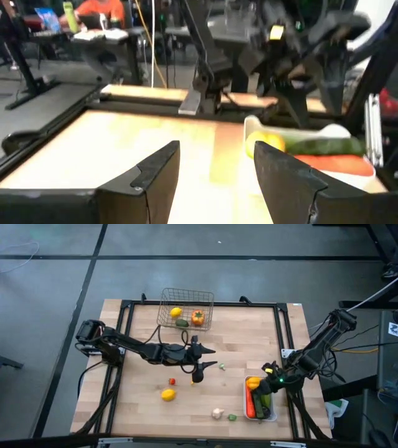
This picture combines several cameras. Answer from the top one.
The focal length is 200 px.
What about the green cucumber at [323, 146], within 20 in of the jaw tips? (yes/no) yes
